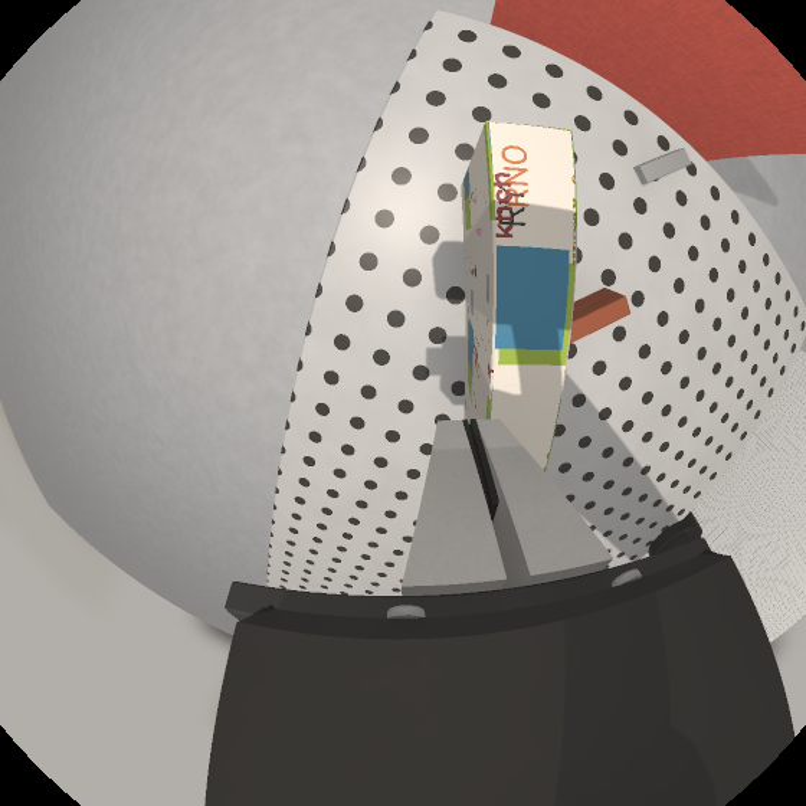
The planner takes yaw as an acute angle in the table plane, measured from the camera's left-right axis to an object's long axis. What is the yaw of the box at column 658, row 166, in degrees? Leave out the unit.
35

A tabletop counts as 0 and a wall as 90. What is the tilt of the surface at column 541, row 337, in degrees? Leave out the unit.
0

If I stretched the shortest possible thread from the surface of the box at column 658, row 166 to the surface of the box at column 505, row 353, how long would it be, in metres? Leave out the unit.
0.110

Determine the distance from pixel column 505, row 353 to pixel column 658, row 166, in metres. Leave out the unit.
0.218

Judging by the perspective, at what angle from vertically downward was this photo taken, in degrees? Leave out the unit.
30

